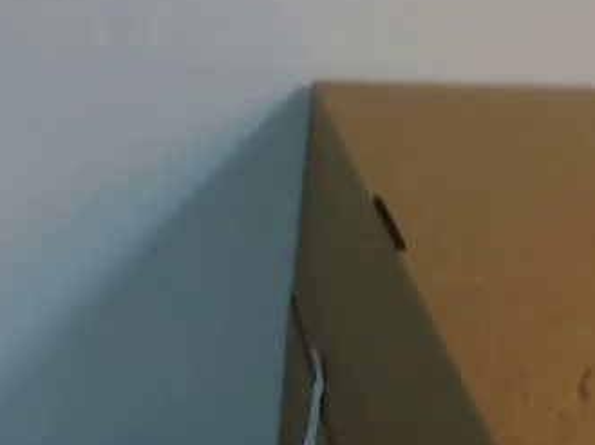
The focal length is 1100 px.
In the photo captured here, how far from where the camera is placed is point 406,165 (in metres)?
0.53

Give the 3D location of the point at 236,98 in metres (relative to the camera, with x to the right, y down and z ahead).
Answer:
(-0.034, -0.068, 0.608)

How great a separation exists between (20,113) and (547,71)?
292mm

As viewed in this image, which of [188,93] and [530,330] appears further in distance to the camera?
[188,93]

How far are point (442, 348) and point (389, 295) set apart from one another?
0.234 feet

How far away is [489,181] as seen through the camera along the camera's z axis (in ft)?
1.70

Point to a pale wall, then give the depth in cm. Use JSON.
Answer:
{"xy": [55, 56], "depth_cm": 58.3}

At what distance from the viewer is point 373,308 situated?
0.48m

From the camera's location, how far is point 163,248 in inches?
25.41

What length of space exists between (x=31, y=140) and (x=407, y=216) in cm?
23.2

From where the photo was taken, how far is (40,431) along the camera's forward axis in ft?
2.29

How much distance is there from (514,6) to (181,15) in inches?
7.17

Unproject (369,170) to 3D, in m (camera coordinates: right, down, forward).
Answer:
(0.034, -0.024, 0.518)

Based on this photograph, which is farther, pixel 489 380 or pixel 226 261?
pixel 226 261

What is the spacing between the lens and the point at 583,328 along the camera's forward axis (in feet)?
1.32

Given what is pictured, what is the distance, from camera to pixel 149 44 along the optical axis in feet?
1.93

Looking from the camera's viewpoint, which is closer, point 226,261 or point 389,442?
point 389,442

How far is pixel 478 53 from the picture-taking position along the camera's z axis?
615mm
